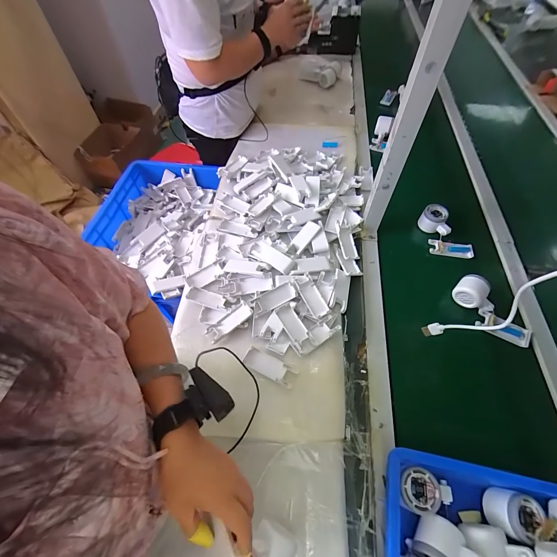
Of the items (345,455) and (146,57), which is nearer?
(345,455)

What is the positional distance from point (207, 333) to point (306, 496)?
0.330m

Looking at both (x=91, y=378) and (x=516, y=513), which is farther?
(x=516, y=513)

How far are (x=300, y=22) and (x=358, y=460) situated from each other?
41.09 inches

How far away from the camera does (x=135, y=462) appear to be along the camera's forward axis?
0.278 meters

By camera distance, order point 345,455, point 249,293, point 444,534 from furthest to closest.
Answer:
point 249,293
point 345,455
point 444,534

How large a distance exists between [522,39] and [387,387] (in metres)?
2.190

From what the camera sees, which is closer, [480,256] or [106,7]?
[480,256]

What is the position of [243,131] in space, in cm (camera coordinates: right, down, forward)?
(-11.4, -48.2, 93.0)

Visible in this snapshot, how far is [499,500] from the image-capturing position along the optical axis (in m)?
0.412

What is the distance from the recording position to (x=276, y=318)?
582mm

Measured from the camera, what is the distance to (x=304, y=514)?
44.0cm

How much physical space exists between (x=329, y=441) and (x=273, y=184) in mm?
612

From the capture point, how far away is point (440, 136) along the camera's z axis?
2.609 feet

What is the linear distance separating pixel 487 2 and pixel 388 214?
82.56 inches

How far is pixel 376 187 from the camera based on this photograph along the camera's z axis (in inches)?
25.35

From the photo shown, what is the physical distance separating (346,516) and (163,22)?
1.097 metres

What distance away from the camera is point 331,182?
2.613 ft

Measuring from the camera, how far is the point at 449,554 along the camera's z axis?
1.221 ft

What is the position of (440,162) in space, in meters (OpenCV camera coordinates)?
(0.464, -0.330, 0.810)

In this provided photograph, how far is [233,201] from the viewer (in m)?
0.760

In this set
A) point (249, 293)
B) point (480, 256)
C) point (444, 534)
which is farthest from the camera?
point (480, 256)

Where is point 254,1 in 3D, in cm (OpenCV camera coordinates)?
(-6.6, -75.4, 77.3)
